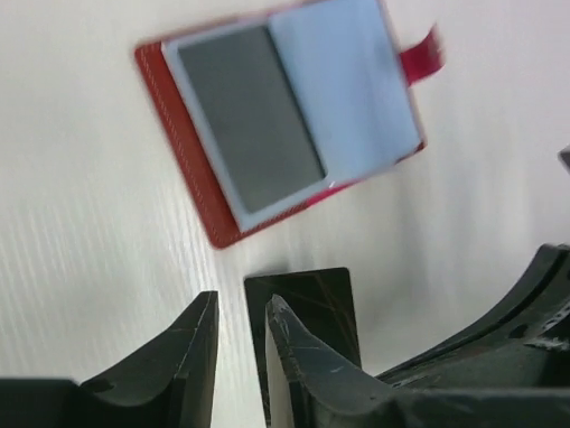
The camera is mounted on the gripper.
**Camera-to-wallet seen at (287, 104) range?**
225 millimetres from the camera.

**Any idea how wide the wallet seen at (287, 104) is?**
My estimate is 99 millimetres.

